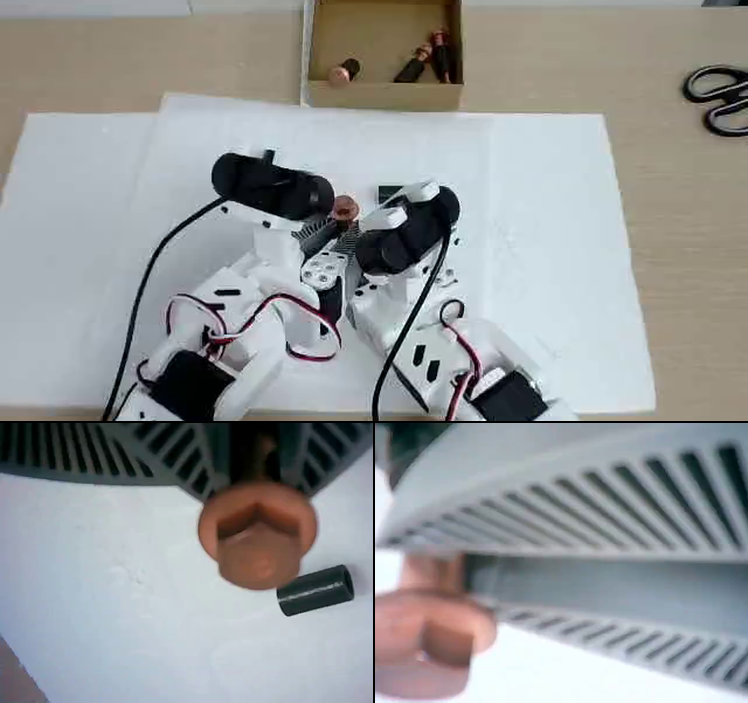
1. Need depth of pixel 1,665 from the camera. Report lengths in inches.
The scene depth at pixel 1,665 is 8.1 inches.
